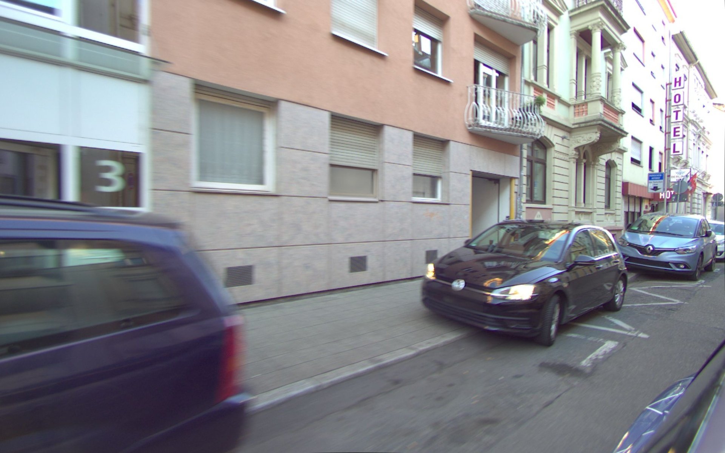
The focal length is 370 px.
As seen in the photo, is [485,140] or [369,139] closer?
[369,139]

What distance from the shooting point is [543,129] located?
470 inches

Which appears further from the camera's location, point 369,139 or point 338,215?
point 369,139

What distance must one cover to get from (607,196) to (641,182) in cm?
310

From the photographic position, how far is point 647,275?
9.97m

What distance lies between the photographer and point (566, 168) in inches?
523

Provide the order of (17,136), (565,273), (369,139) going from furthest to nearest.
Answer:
(369,139) → (565,273) → (17,136)

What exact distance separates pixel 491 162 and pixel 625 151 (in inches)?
481

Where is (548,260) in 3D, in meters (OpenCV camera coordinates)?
(2.48, 0.48, 4.87)

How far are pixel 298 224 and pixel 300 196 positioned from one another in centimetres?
44

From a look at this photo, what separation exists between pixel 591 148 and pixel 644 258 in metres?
6.53

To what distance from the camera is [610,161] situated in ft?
57.1

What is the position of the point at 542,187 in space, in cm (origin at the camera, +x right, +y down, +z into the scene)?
(645, -118, 1309)

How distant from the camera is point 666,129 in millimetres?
23706

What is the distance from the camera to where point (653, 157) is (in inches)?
883

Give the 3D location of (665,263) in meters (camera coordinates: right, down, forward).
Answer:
(7.84, 1.01, 9.54)

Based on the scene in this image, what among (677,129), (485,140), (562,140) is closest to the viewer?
(485,140)

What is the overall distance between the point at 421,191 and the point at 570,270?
441 centimetres

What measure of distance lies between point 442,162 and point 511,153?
115 inches

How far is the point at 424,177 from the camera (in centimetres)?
893

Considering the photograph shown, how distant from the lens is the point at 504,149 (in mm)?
10253

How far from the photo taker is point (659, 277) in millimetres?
9901

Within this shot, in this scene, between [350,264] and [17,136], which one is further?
[350,264]
